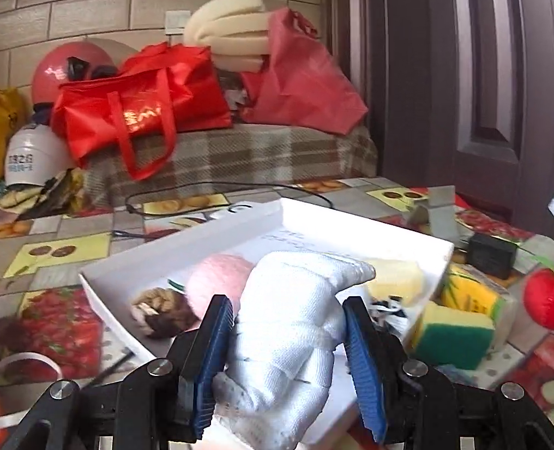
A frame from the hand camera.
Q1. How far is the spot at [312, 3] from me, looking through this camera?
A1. About 96.6 centimetres from the camera.

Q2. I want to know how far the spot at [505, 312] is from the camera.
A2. The depth is 20.7 centimetres.

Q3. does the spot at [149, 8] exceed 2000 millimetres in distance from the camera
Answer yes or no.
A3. No

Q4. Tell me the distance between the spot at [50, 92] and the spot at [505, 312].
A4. About 92.6 centimetres apart.

